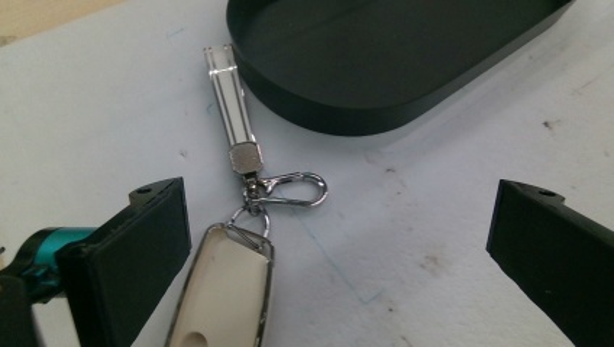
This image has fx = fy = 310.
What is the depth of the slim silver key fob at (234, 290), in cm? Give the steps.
Real size ≈ 3.6 cm
Opposite edges: (187, 283), (267, 295)
Apparent size = √((267 - 187)² + (295 - 283)²) = 81 px
Depth = focal length × real size / apparent size = 310 × 3.6 / 81 = 13.8 cm
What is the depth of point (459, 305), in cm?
15.8
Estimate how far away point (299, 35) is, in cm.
22.0
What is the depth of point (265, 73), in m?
0.20
